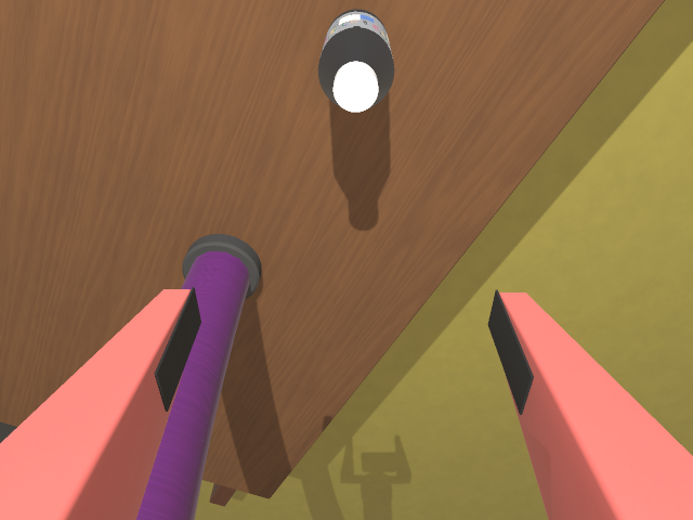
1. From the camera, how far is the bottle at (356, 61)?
around 33.1 cm
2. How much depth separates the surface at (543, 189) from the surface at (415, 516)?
around 96.2 cm
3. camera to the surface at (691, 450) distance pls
around 193.3 cm
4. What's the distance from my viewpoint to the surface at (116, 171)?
around 52.1 cm
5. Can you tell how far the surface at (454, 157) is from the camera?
around 50.4 cm
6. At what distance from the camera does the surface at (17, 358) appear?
around 68.9 cm
